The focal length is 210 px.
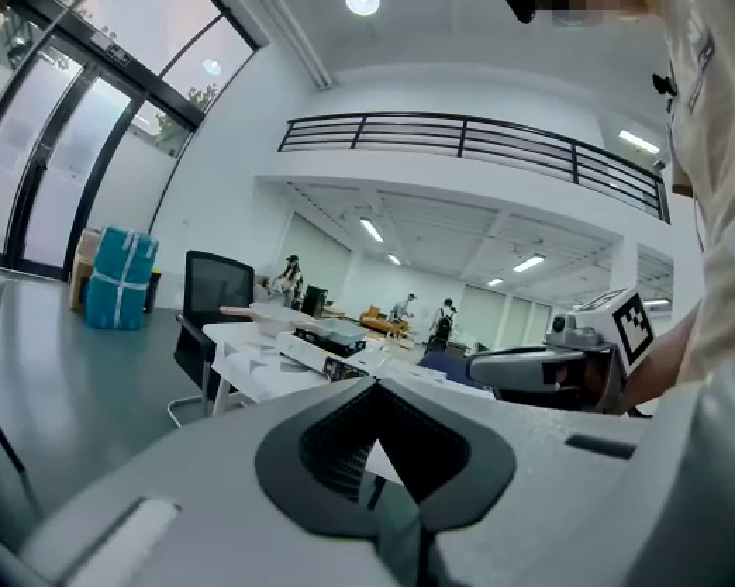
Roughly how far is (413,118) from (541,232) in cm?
257.9

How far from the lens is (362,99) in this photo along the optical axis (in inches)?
112.64

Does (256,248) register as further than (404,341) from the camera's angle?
No

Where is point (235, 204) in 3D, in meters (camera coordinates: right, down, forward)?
(-2.149, -1.396, 2.978)

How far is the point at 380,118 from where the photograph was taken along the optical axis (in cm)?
261.4

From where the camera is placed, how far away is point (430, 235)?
14.035 ft

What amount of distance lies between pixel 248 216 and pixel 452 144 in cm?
338.1

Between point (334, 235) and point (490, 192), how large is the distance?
4354 mm

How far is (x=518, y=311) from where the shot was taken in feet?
19.274

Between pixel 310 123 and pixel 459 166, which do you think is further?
pixel 310 123

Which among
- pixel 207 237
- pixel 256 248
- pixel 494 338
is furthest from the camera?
pixel 494 338

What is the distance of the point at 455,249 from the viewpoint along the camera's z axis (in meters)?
4.541

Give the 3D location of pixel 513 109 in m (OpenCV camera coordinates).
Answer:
(2.125, -2.679, 2.045)

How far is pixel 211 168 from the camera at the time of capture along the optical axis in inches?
94.79

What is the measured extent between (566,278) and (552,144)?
9.978 feet

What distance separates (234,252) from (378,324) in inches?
179.85

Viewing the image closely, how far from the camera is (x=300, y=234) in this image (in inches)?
183.54

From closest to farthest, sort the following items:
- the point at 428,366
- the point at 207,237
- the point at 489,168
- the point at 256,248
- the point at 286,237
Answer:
the point at 428,366, the point at 489,168, the point at 207,237, the point at 256,248, the point at 286,237

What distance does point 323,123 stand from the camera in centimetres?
295.3

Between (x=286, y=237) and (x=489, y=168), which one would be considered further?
(x=286, y=237)

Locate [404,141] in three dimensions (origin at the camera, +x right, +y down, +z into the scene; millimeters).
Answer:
(493, -2065, 2446)

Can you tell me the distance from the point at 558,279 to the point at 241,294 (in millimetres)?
5701

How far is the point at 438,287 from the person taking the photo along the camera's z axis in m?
6.386
